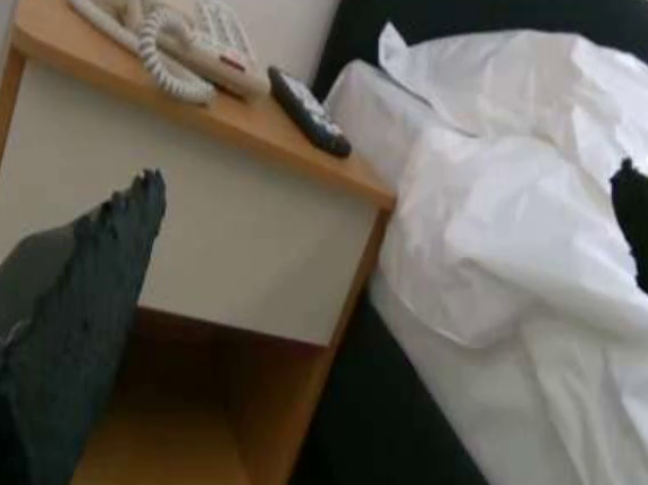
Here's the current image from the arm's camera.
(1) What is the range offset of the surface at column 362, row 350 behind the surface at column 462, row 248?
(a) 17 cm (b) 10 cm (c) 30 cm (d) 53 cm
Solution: (a)
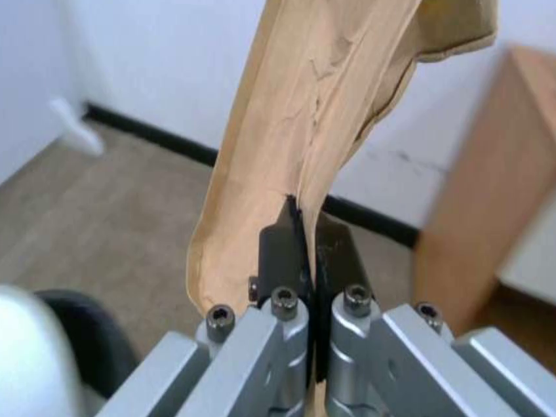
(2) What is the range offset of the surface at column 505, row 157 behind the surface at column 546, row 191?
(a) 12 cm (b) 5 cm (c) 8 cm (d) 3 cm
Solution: (a)
